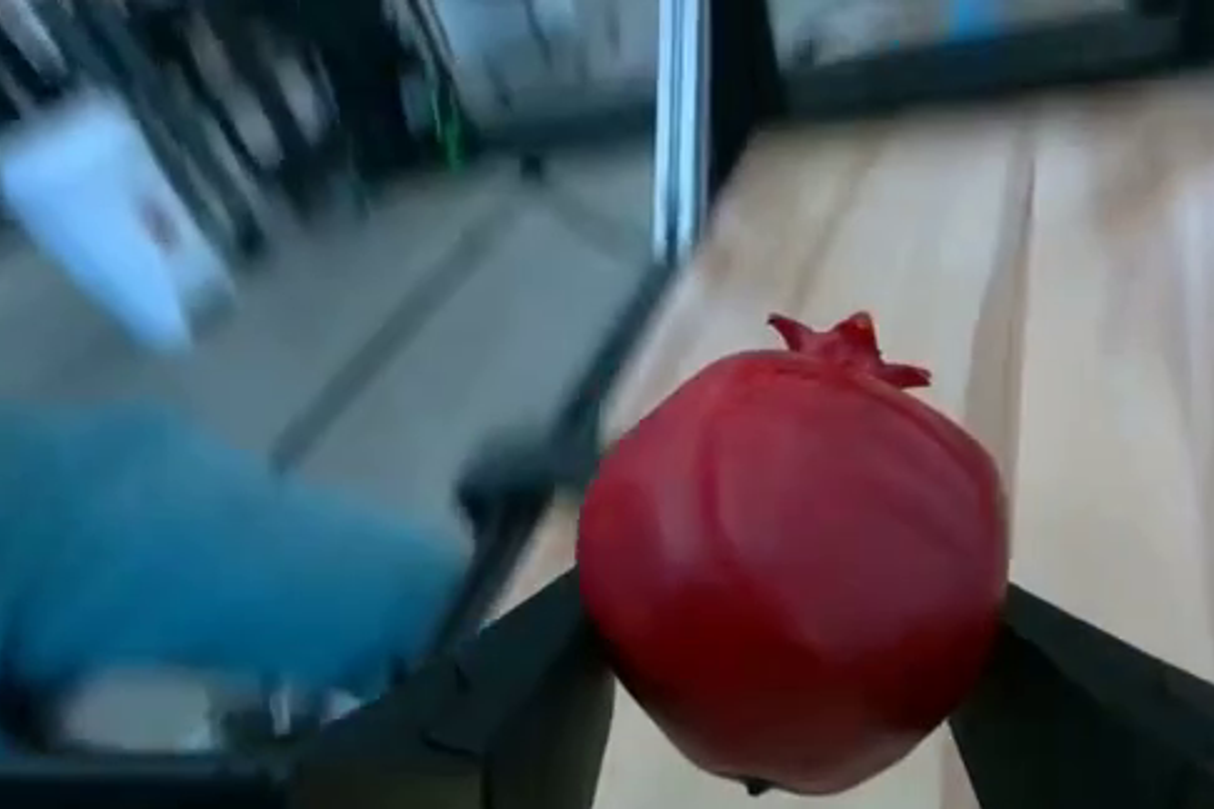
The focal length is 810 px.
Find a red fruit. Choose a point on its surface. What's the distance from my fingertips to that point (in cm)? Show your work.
Where the fingertips would meet: pixel (781, 593), depth ≈ 10.9 cm
Red fruit: pixel (795, 548), depth ≈ 7.5 cm
Forward = object depth - fingertip depth = 7.5 - 10.9 = -3.4 cm
Right of the fingertips ≈ -0.2 cm
Down from the fingertips ≈ -1.0 cm
Straight-line distance = √(forward² + right² + down²) = √((-3.4)² + (-0.2)² + (-1.0)²) = 3.5 cm
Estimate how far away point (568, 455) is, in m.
0.274
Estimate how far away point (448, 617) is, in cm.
24.9
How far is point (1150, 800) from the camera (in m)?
0.061
